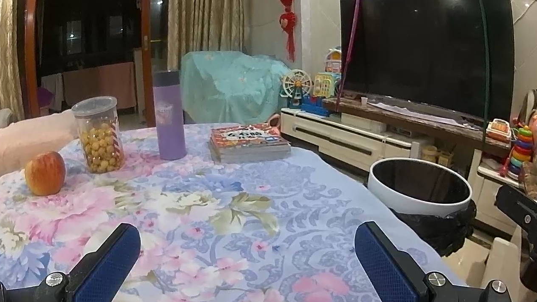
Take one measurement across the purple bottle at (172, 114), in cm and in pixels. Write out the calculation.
Real size ~ 5.8 cm
Opposite edges: (155, 116), (182, 114)
Apparent size = sqrt((182 - 155)**2 + (116 - 114)**2) = 27 px
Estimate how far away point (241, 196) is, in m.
0.397
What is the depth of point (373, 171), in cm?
41.3
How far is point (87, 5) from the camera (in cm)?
258.4
